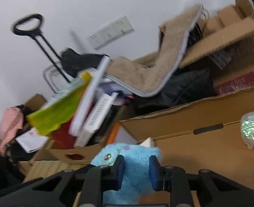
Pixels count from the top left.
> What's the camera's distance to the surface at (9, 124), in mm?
1183 mm
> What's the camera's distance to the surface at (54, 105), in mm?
360 mm
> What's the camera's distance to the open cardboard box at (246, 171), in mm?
169 mm
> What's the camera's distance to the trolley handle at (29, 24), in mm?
853 mm
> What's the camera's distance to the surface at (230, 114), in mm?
236 mm
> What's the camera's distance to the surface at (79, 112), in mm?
358 mm
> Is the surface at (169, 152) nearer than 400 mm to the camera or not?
yes
